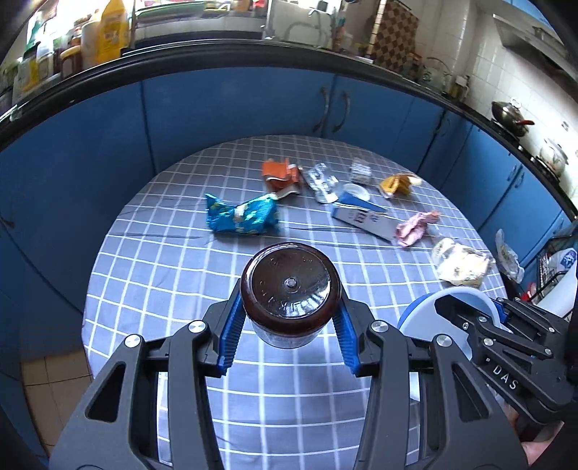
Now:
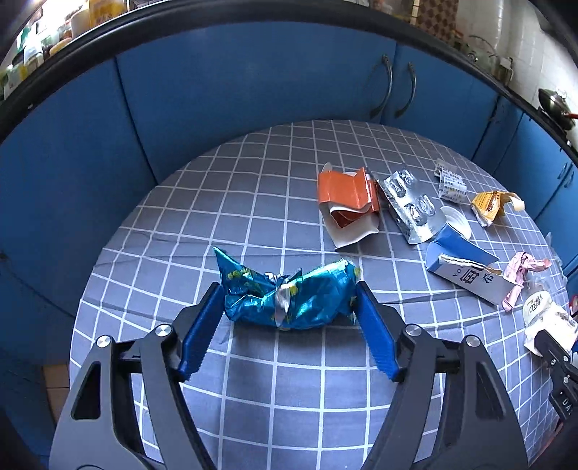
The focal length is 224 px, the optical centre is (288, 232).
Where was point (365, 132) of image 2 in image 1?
[303, 142]
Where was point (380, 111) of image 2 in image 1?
[320, 127]
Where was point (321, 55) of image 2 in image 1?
[275, 89]
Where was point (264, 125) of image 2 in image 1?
[234, 137]
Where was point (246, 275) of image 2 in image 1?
[221, 203]
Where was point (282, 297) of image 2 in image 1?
[239, 210]
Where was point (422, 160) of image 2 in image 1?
[343, 160]
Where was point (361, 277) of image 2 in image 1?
[286, 216]
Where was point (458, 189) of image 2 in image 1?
[363, 174]
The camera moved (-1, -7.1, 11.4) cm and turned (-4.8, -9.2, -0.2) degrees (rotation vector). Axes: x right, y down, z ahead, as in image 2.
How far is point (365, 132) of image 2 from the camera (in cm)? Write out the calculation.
In image 1: (303, 142)
Lens distortion: too large to triangulate
Estimated depth ≈ 26.7 cm
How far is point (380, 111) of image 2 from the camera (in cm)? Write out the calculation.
In image 1: (320, 127)
Lens distortion: too large to triangulate
Estimated depth ≈ 31.7 cm
